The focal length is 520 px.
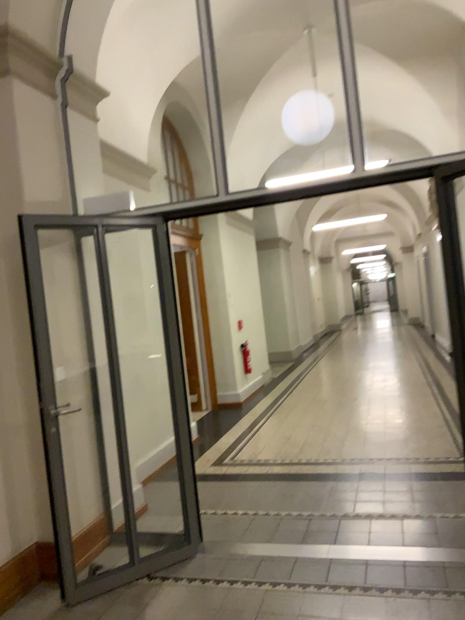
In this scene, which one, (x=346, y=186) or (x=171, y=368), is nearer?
(x=346, y=186)

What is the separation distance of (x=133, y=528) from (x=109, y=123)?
339cm

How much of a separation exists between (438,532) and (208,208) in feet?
7.88

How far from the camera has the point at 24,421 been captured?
122 inches

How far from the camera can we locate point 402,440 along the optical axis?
4.86m

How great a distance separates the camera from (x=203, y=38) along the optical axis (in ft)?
10.5

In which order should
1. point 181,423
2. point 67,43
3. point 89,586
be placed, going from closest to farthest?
point 89,586 → point 181,423 → point 67,43

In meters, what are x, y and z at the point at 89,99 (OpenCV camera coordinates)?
(-1.05, -1.51, 3.84)

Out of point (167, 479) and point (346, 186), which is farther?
point (167, 479)

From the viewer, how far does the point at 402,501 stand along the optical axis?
3652mm

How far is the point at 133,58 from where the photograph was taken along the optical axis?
16.2ft

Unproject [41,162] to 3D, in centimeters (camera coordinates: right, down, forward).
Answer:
(-120, -89, 326)

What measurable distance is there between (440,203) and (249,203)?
3.60ft

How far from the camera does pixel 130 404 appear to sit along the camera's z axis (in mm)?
4574

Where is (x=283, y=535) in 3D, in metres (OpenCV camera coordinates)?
(0.33, 1.47, 3.27)

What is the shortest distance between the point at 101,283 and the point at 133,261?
40.9 inches

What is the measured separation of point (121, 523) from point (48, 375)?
132 cm

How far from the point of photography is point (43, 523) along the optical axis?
3.11 m

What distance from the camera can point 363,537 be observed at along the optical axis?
312cm

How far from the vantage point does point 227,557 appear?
3061 millimetres

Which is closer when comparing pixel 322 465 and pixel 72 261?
pixel 72 261

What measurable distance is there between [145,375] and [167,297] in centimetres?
174

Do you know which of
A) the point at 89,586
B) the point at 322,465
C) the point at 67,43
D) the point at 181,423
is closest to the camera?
the point at 89,586
